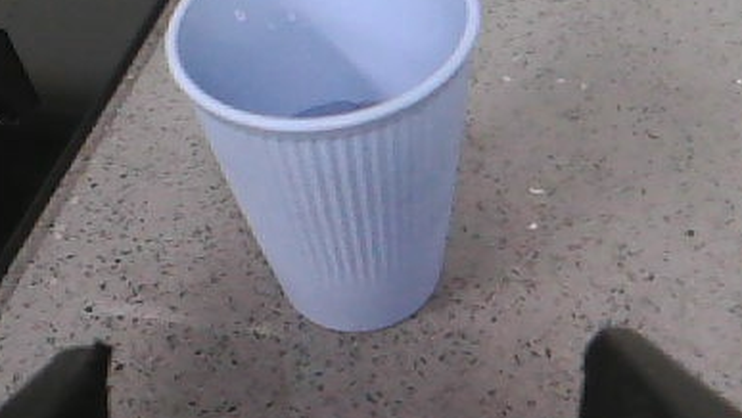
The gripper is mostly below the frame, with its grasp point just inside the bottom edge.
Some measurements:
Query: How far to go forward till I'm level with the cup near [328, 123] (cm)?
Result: about 10.8 cm
